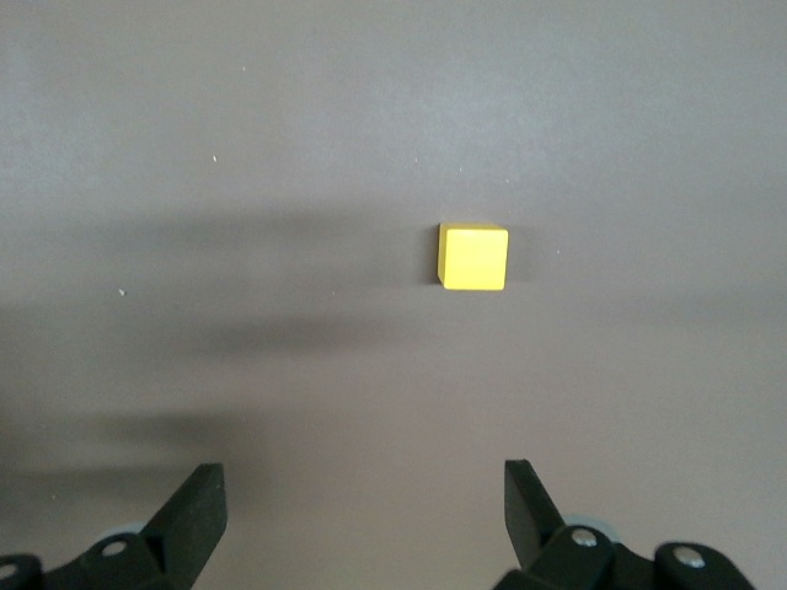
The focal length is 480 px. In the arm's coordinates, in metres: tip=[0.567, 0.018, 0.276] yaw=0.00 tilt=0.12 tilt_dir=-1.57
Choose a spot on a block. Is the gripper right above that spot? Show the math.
Block: pixel (474, 248)
Where the gripper would land: (381, 289)
Gap right in the image ≈ 0.076 m
Gap up in the image ≈ 0.043 m
Image right, in the arm's axes = (cos(yaw), sin(yaw)) = (cos(0.00), sin(0.00)) = (1.000, 0.000)
Image up, in the arm's axes = (-sin(yaw), cos(yaw)) = (0.000, 1.000)
Move = gap right * image right + gap up * image up = 0.076 * (1.000, 0.000) + 0.043 * (0.000, 1.000) = (0.076, 0.043) m
Target = tip + move = (0.567, 0.018) + (0.076, 0.043) = (0.643, 0.061) m
Length of the move = sqrt(0.076^2 + 0.043^2) = 0.087 m
Lined up (within 0.02 m)? 0.087 >= 0.02, so no
